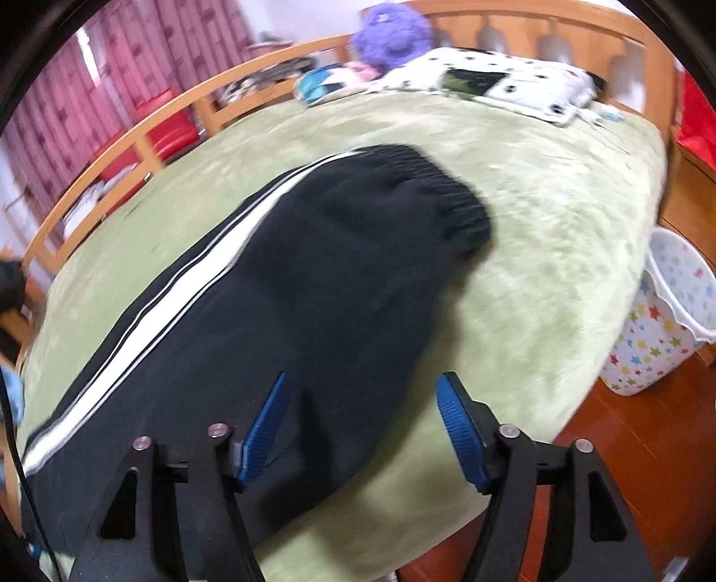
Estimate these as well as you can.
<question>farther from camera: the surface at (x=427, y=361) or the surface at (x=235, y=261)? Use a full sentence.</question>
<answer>Comparing the surface at (x=235, y=261) and the surface at (x=427, y=361), the more distant object is the surface at (x=235, y=261).</answer>
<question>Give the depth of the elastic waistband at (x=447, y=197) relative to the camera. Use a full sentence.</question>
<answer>From the viewpoint of this photo, the elastic waistband at (x=447, y=197) is 17.9 centimeters away.</answer>
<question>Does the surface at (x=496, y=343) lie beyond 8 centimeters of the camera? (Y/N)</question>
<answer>Y</answer>
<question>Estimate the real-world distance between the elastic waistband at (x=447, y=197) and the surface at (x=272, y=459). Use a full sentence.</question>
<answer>The estimated distance from the surface at (x=272, y=459) to the elastic waistband at (x=447, y=197) is 19.9 centimeters.</answer>
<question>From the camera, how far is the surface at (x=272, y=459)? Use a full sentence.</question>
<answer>From where the picture was taken, the surface at (x=272, y=459) is about 12.3 centimeters away.</answer>
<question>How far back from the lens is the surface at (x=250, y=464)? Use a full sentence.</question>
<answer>The surface at (x=250, y=464) has a depth from the camera of 6.5 centimeters.</answer>
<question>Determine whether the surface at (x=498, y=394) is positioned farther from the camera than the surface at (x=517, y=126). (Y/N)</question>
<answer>N</answer>
